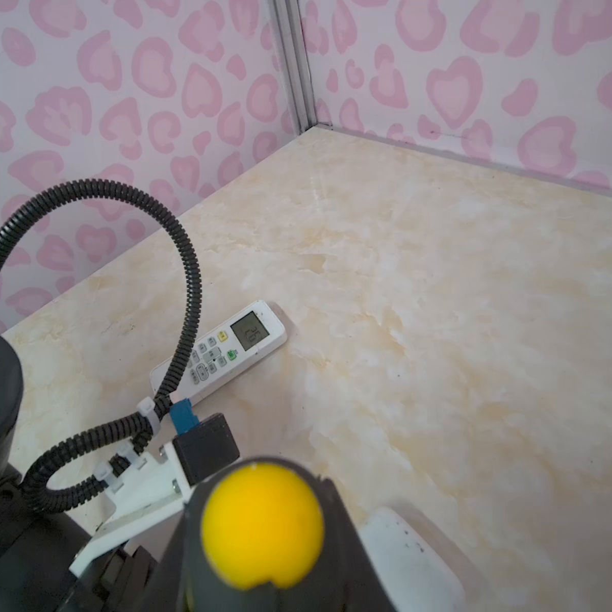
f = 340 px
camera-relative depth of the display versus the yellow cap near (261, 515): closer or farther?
farther
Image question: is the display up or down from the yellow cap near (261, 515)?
up
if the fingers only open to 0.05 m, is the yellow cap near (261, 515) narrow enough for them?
yes
